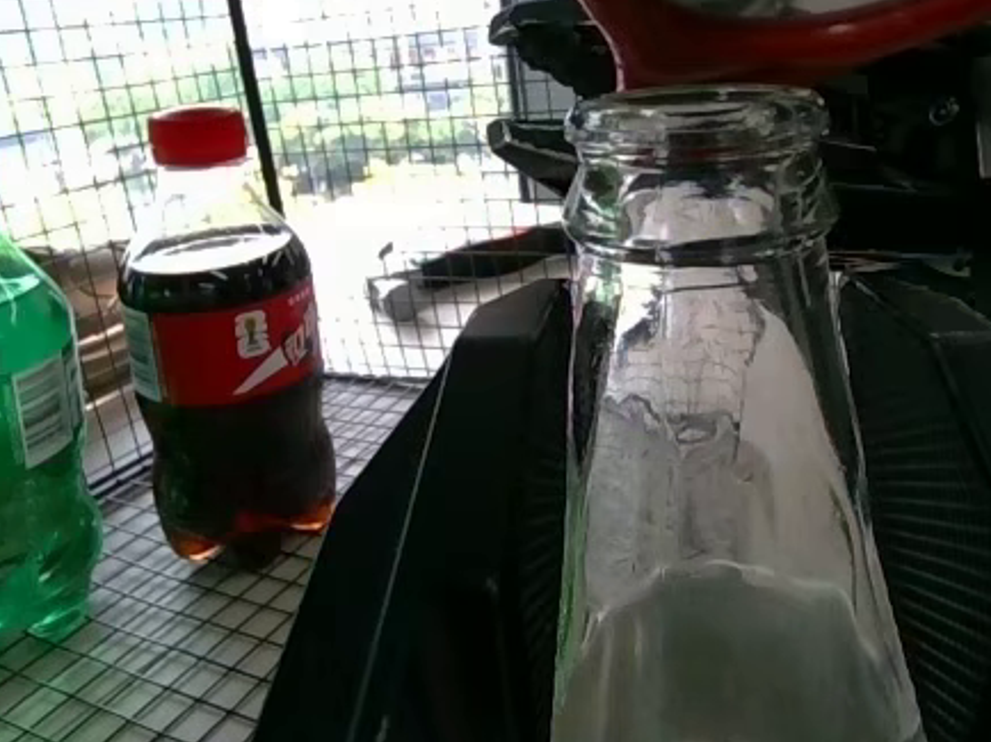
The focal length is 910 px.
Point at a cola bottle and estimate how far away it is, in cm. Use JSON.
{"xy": [220, 309], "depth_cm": 28.9}
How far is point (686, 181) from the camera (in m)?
0.09
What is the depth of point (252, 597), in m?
0.30
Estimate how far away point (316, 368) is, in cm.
32.6
